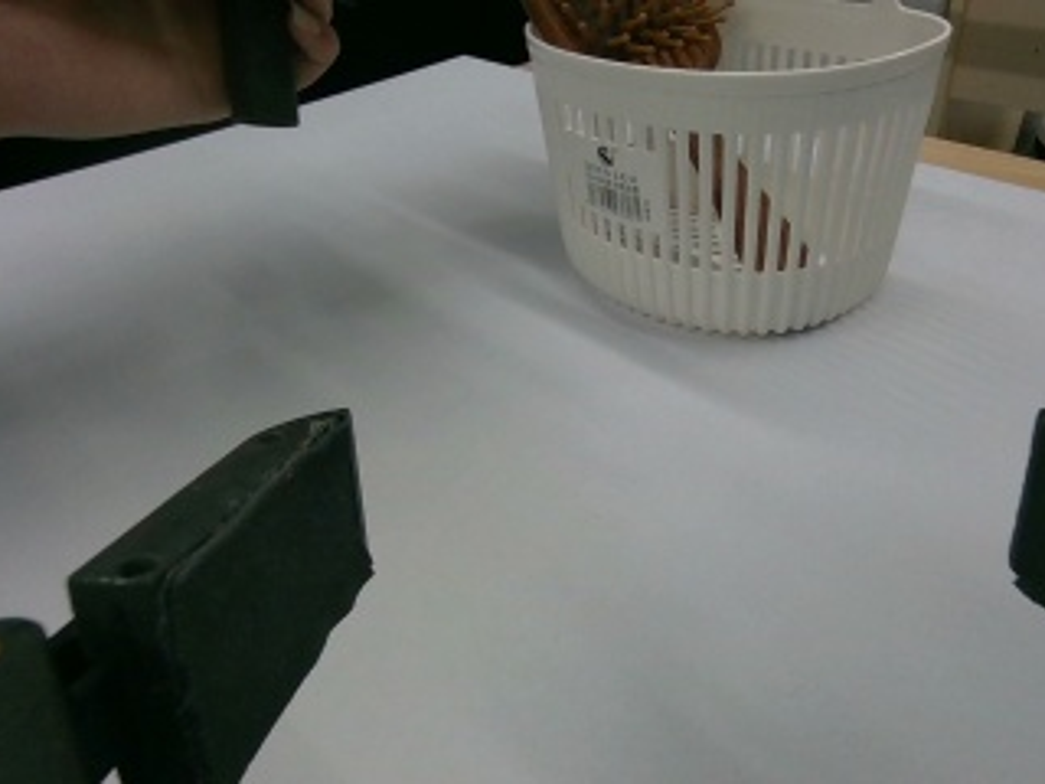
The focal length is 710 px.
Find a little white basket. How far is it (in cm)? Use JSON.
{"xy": [733, 171], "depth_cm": 23.3}
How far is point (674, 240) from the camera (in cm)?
25.6
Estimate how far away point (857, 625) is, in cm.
18.2
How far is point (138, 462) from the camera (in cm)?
24.4
